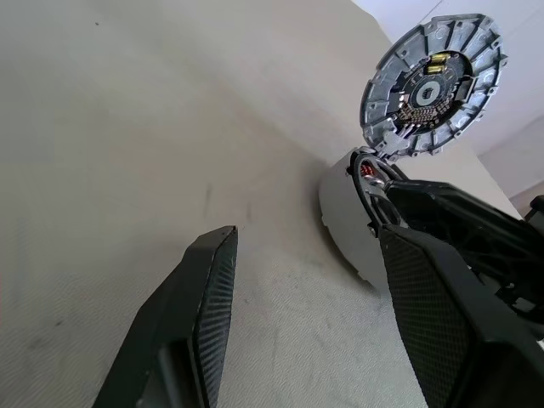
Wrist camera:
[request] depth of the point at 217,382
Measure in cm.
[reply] 8.3 centimetres
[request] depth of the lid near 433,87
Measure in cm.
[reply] 19.4 centimetres
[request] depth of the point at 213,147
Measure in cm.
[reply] 16.0 centimetres
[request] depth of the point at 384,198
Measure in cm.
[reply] 17.7 centimetres
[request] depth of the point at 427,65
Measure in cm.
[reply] 17.8 centimetres
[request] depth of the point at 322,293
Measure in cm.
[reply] 15.3 centimetres
